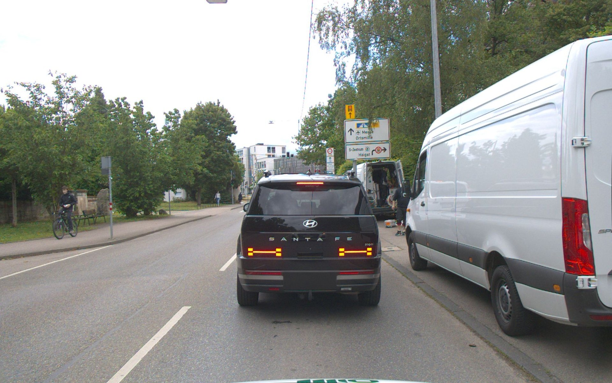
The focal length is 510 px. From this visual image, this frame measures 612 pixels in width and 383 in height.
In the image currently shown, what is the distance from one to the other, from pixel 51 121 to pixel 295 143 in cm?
4268

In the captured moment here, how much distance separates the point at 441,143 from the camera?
7801 mm

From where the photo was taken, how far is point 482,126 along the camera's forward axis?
6061 millimetres

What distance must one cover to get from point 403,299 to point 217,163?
57433 mm

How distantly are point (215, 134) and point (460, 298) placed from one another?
5356 cm

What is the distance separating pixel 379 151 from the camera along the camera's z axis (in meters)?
22.9

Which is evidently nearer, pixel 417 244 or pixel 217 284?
pixel 217 284

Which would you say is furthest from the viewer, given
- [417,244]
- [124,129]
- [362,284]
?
[124,129]

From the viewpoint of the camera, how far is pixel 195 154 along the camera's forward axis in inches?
1386

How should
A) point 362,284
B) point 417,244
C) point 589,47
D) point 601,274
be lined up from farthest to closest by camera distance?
point 417,244 → point 362,284 → point 589,47 → point 601,274

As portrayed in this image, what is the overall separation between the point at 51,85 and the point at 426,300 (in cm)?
1957

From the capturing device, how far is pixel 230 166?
60.9 metres

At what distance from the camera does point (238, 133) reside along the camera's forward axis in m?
61.2

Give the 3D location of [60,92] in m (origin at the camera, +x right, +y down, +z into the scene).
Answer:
(-10.45, -3.83, 21.44)

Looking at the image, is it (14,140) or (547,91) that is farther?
(14,140)

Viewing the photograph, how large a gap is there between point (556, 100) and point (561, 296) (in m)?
1.57

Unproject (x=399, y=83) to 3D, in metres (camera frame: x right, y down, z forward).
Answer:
(3.51, -3.93, 20.35)

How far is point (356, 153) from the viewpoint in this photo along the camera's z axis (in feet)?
75.5

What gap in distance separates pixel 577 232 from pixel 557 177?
0.48m

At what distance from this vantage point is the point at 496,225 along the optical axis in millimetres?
5526

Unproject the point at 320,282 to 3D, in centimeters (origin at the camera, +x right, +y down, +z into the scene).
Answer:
(11, 105, 604)

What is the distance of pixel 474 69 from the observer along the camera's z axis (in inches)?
724

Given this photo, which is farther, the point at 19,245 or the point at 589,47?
the point at 19,245
